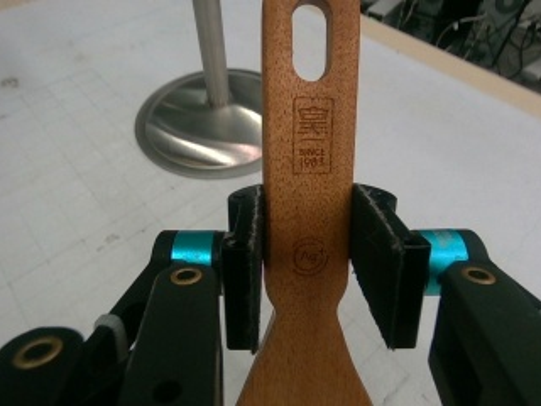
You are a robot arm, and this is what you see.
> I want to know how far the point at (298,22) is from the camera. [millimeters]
approx. 440 millimeters
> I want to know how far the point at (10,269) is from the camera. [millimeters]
approx. 232 millimeters
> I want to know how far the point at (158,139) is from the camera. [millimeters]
approx. 302 millimeters
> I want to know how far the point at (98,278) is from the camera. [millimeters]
approx. 228 millimeters
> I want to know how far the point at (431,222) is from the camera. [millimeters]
approx. 253 millimeters
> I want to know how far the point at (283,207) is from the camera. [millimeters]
approx. 88 millimeters
